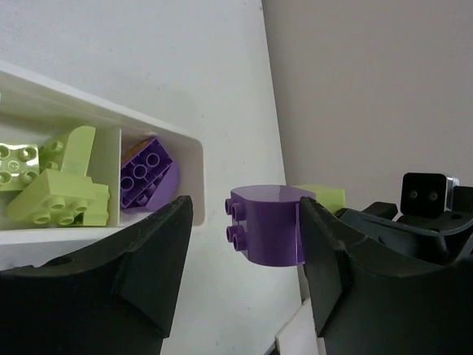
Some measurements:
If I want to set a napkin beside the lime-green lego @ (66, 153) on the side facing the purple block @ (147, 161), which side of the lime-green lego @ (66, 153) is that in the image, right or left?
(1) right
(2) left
1
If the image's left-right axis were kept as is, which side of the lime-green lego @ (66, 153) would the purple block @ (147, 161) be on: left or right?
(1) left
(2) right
2
